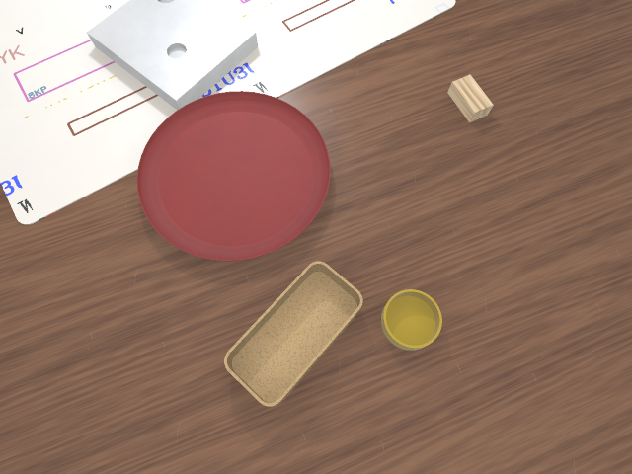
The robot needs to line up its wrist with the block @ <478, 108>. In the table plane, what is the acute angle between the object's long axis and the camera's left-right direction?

Approximately 64°.

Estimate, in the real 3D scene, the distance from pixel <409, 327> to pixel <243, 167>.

Approximately 0.28 m.

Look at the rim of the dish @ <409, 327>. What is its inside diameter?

Approximately 0.06 m.

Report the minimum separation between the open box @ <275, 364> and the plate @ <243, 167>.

Approximately 0.04 m.

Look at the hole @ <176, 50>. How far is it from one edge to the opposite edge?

Approximately 0.03 m.

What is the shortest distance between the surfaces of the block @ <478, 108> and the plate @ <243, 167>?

Approximately 0.19 m.

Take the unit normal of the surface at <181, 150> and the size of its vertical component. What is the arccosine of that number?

Approximately 0°.

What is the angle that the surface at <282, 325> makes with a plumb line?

Approximately 90°.

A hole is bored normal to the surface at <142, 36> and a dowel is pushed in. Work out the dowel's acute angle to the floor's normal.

Approximately 0°.

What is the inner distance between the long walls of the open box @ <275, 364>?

Approximately 0.07 m.

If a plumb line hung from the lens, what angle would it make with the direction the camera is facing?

Approximately 21°.

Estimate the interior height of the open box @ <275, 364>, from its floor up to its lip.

Approximately 0.03 m.

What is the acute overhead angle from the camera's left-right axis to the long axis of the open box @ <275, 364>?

Approximately 48°.

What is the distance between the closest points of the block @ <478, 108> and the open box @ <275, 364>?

Approximately 0.28 m.

